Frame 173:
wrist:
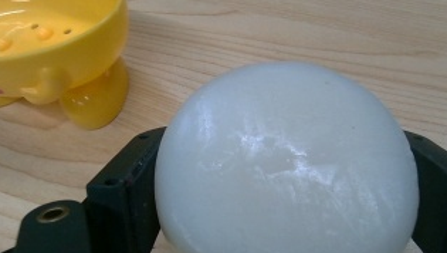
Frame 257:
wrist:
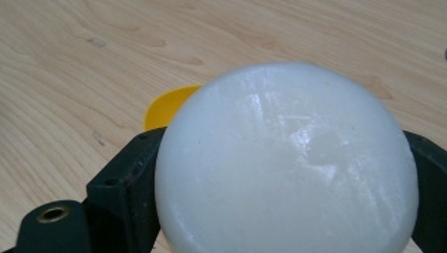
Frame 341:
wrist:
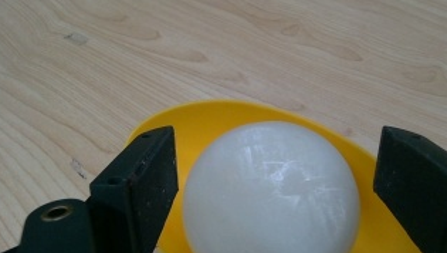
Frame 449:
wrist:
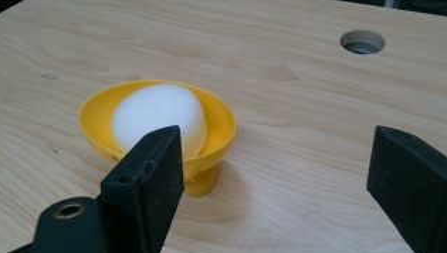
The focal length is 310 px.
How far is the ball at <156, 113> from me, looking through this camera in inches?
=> ~9 inches
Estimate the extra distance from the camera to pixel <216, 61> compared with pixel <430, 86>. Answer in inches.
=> ~3 inches
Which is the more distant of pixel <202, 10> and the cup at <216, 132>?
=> Pixel <202, 10>
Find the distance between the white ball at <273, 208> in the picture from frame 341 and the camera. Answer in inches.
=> ~4 inches
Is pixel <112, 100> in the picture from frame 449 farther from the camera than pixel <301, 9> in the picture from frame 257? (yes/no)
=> No
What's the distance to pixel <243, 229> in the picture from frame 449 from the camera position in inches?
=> ~9 inches
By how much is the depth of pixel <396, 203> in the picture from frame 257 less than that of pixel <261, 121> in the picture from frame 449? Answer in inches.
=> 9 inches
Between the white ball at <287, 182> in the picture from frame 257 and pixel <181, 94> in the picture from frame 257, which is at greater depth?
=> Pixel <181, 94> in the picture from frame 257
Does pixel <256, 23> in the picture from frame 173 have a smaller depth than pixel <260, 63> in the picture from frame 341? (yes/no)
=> Yes
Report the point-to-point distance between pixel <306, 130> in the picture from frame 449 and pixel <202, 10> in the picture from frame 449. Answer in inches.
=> ~10 inches
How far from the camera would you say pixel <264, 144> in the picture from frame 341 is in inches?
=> ~4 inches
